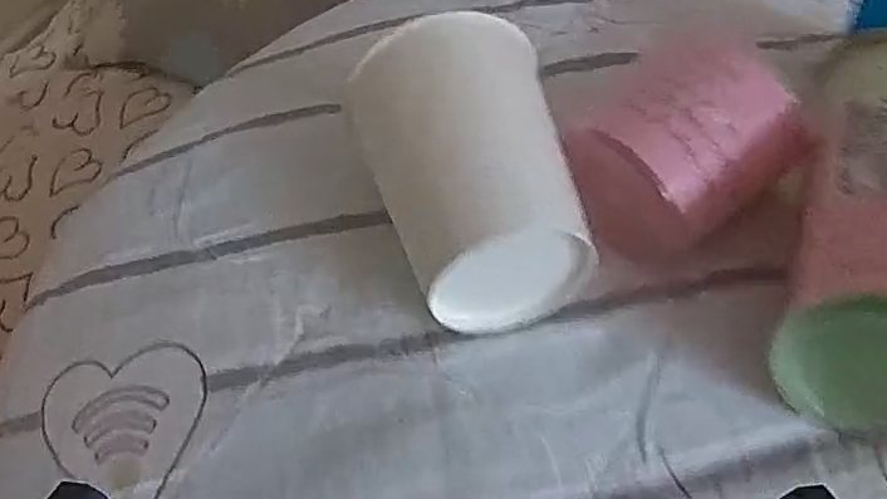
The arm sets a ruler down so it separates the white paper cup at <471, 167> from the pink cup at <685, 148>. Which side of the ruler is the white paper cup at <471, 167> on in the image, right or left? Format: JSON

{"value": "left"}

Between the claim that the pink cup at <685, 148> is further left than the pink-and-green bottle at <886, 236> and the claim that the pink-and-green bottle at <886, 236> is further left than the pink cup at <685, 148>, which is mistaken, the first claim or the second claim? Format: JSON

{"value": "the second claim"}

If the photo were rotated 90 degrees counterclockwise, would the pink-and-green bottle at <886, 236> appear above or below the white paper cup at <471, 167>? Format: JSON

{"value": "above"}

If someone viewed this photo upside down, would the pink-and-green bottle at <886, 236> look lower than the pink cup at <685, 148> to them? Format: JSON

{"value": "no"}

